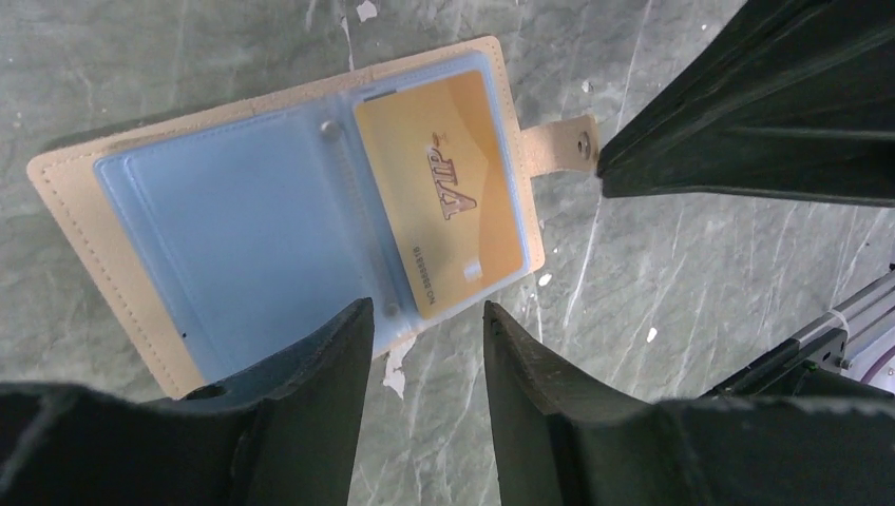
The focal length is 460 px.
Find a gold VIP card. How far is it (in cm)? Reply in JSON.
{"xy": [426, 123], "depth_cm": 16.8}
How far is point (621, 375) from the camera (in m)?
0.28
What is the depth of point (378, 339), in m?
0.18
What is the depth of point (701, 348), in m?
0.32
